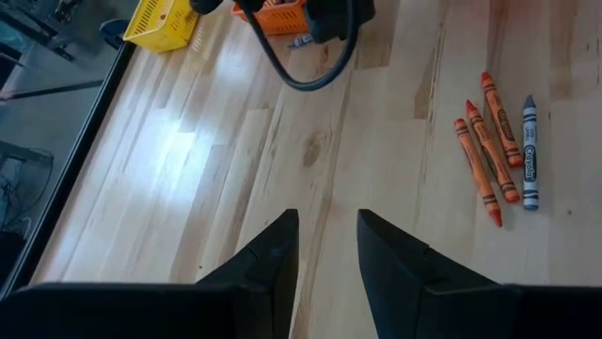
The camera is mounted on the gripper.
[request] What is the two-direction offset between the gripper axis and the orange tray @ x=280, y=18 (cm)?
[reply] The sideways and vertical offset from the gripper's axis to the orange tray @ x=280, y=18 is 3.9 cm to the left and 10.6 cm up.
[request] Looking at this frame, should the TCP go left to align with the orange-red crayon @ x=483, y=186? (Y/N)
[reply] N
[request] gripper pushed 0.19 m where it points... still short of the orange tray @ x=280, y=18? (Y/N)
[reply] Y
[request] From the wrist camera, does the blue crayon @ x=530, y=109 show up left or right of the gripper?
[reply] right
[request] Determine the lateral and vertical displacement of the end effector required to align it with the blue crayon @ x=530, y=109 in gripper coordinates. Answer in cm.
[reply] To line the gripper up with the blue crayon @ x=530, y=109 in its own frame, it should move 16.2 cm to the right and 2.1 cm up.
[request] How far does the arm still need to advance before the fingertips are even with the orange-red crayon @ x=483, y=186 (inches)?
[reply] 4.5 in in the pointing direction.
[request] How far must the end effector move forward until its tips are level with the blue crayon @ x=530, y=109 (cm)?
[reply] Around 13.6 cm forward.
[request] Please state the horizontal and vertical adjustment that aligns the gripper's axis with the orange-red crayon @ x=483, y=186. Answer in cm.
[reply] Shift 12.5 cm to the right and 3.3 cm down.
